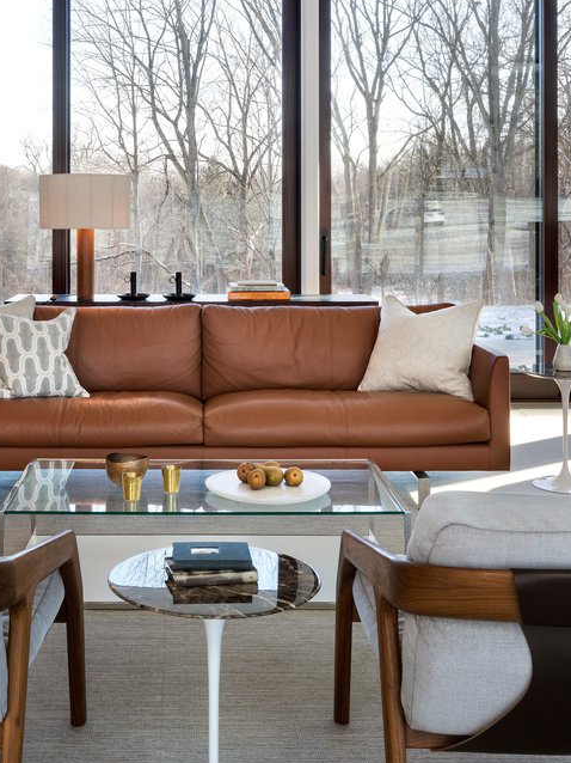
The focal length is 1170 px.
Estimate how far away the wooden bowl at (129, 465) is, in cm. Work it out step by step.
Edge pixels: (105, 467), (148, 467)
True size ~ 12.8 cm
Size in the image = 148 - 105 = 43 px
Depth = focal length * true size / size in the image = 1170 * 12.8 / 43 = 348.3 cm
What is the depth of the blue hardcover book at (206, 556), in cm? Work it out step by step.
Edge pixels: (168, 556), (251, 556)
True size ~ 17.5 cm
Size in the image = 251 - 168 = 83 px
Depth = focal length * true size / size in the image = 1170 * 17.5 / 83 = 246.7 cm
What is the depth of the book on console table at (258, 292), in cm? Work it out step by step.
Edge pixels: (226, 291), (290, 291)
True size ~ 34.0 cm
Size in the image = 290 - 226 = 64 px
Depth = focal length * true size / size in the image = 1170 * 34.0 / 64 = 621.6 cm
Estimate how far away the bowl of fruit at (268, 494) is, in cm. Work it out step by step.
Edge pixels: (207, 489), (331, 484)
True size ~ 34.9 cm
Size in the image = sqrt((331 - 207)**2 + (489 - 484)**2) = 124 px
Depth = focal length * true size / size in the image = 1170 * 34.9 / 124 = 329.3 cm
